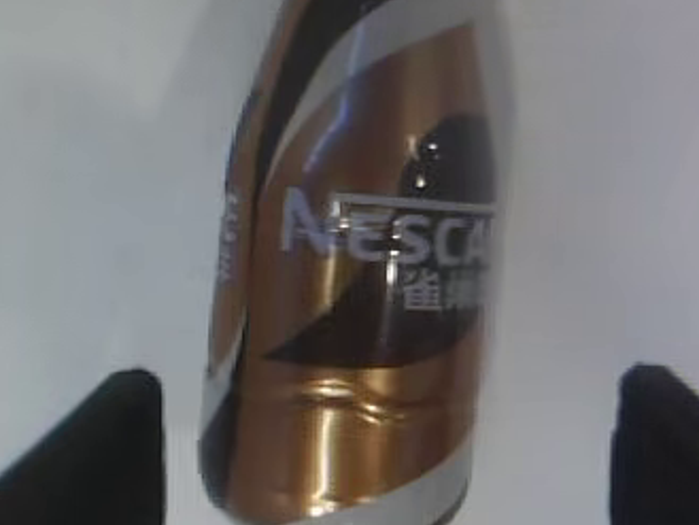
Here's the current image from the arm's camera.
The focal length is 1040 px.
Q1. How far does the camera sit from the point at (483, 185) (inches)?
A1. 8.2 in.

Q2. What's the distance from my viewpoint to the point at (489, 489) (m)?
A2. 0.262 m.

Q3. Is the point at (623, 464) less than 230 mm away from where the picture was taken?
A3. Yes.

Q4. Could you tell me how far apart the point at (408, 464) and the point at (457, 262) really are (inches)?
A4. 1.6 in.

